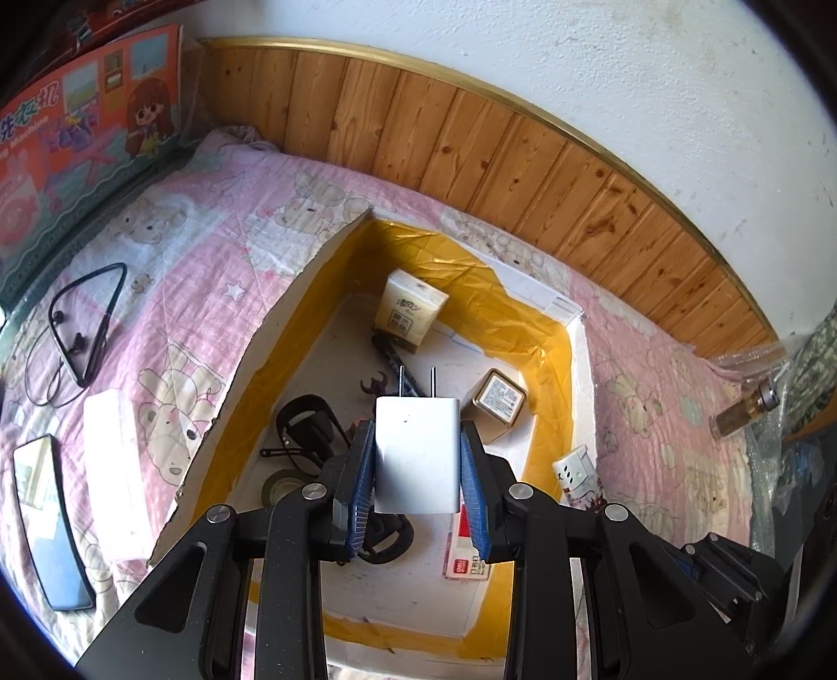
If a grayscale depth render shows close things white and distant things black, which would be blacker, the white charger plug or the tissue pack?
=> the tissue pack
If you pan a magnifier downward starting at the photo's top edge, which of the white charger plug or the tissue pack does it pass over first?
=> the tissue pack
